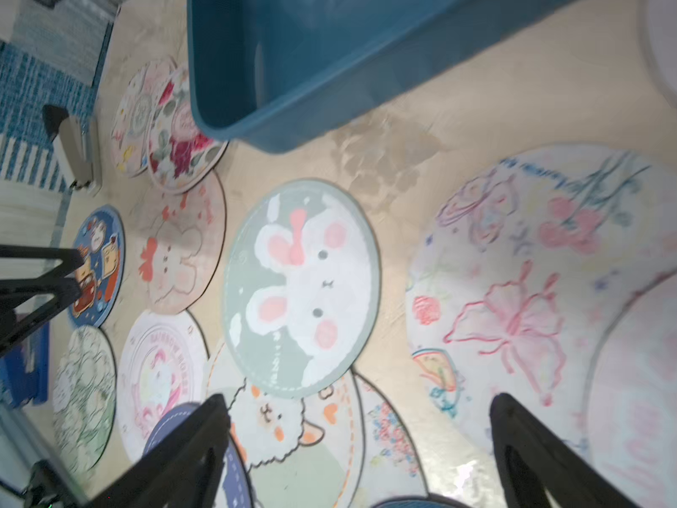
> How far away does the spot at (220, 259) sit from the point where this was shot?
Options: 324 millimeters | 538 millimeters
324 millimeters
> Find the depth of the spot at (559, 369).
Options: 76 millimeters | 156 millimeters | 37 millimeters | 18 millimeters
156 millimeters
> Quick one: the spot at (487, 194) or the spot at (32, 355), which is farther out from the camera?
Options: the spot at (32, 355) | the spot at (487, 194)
the spot at (32, 355)
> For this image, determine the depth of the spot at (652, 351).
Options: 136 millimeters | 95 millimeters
136 millimeters
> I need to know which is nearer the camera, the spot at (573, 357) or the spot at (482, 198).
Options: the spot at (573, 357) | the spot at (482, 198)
the spot at (573, 357)
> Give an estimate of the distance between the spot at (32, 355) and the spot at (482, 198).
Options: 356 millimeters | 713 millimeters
713 millimeters
